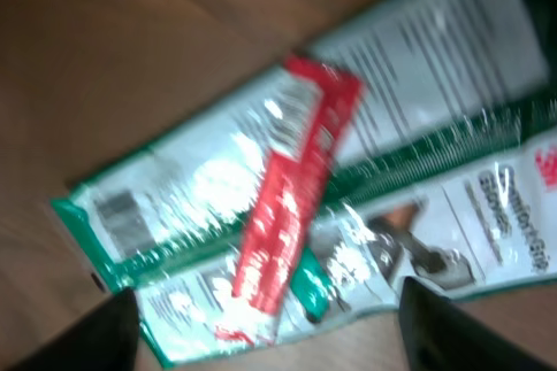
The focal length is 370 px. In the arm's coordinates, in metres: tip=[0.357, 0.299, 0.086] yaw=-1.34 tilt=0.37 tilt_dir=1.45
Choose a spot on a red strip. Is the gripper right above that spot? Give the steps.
Red strip: at (288, 202)
Spot straight below the gripper: (327, 198)
Gap right in the image ≈ -0.018 m
Gap up in the image ≈ -0.003 m
Image right, in the arm's axes = (cos(yaw), sin(yaw)) = (cos(-1.34), sin(-1.34)) = (0.229, -0.973)
Image up, in the arm's axes = (-sin(yaw), cos(yaw)) = (0.973, 0.229)
Move = gap right · image right + gap up · image up = -0.018 · (0.229, -0.973) + (-0.003) · (0.973, 0.229) = (-0.007, 0.017) m
Target = tip + move = (0.357, 0.299) + (-0.007, 0.017) = (0.350, 0.316) m
Length of the move = √((-0.007)² + 0.017²) = 0.018 m
Lined up (within 0.02 m)? 0.018 < 0.02, so yes
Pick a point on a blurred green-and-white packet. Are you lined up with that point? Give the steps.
Blurred green-and-white packet: at (449, 202)
Spot straight below the gripper: (327, 198)
Gap right in the image ≈ 0.052 m
Gap up in the image ≈ 0.005 m
Image right, in the arm's axes = (cos(yaw), sin(yaw)) = (cos(-1.34), sin(-1.34)) = (0.229, -0.973)
Image up, in the arm's axes = (-sin(yaw), cos(yaw)) = (0.973, 0.229)
Move = gap right · image right + gap up · image up = 0.052 · (0.229, -0.973) + 0.005 · (0.973, 0.229) = (0.017, -0.049) m
Target = tip + move = (0.357, 0.299) + (0.017, -0.049) = (0.374, 0.250) m
Length of the move = √(0.017² + (-0.049)²) = 0.052 m
Lined up (within 0.02 m)? 0.052 ≥ 0.02, so no
